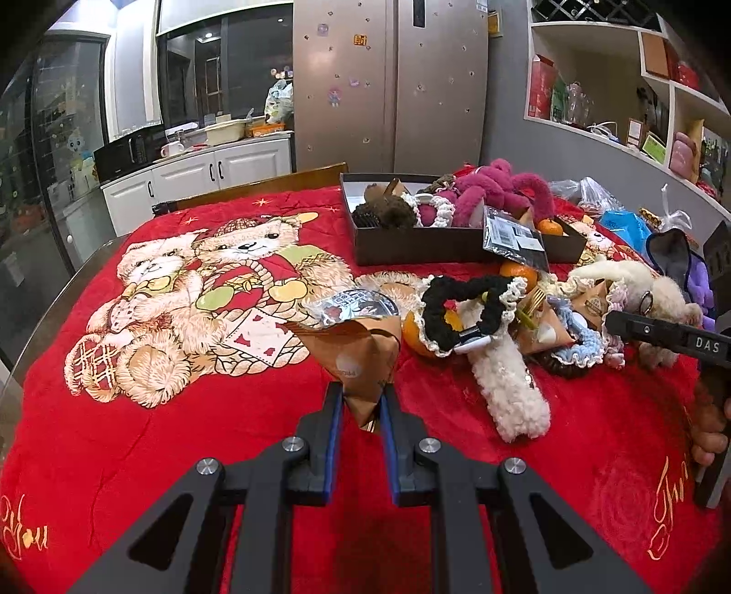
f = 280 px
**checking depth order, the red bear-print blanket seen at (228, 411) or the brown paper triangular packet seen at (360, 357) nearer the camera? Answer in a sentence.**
Checking the red bear-print blanket seen at (228, 411) against the brown paper triangular packet seen at (360, 357), the one with less depth is the brown paper triangular packet.

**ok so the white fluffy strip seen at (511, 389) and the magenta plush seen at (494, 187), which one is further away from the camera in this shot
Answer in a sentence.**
Of the two, the white fluffy strip seen at (511, 389) and the magenta plush seen at (494, 187), the farther is the magenta plush.

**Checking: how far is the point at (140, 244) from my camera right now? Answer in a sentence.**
In this image, the depth of the point at (140, 244) is roughly 31.5 centimetres.

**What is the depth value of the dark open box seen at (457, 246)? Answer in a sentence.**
Relative to the camera, the dark open box seen at (457, 246) sits at a depth of 26.3 centimetres.

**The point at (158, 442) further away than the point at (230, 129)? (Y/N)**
N

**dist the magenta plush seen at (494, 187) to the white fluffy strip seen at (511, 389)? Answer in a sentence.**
The magenta plush seen at (494, 187) and the white fluffy strip seen at (511, 389) sit about 28.4 centimetres from each other.

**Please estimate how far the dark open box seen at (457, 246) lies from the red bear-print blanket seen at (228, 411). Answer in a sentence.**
The Euclidean distance from the dark open box seen at (457, 246) to the red bear-print blanket seen at (228, 411) measures 24.5 centimetres.

